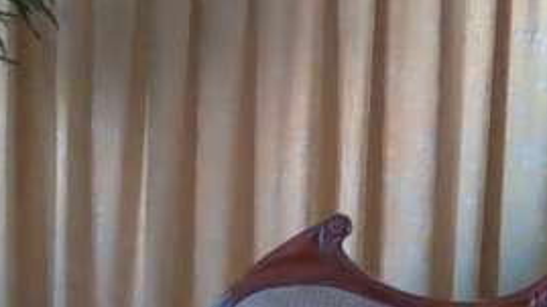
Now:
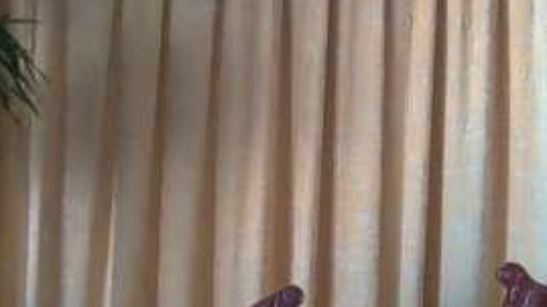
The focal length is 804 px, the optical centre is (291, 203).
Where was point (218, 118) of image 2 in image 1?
[258, 31]
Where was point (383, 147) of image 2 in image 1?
[440, 61]
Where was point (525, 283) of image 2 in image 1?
out of view
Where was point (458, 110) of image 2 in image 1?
[526, 18]
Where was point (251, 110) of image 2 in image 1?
[294, 21]
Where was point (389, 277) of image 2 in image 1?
[446, 205]
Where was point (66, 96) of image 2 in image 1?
[92, 8]
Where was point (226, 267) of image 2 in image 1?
[268, 193]
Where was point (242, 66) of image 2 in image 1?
out of view
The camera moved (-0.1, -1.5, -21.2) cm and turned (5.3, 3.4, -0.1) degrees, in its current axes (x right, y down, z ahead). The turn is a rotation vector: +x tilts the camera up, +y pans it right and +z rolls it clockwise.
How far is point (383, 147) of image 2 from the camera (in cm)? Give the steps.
In image 1: (440, 61)
Lens distortion: small
With the camera's turn undone = (440, 61) rotated by (-5.3, -3.4, 0.1) degrees = (390, 138)
Parallax in y = 138 − 147 = -9 px, too small to triangulate
Depth by eye ≈ 256.8 cm
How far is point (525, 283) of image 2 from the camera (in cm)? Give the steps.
In image 1: out of view, so can't triangulate
Depth by eye ≈ 202.5 cm
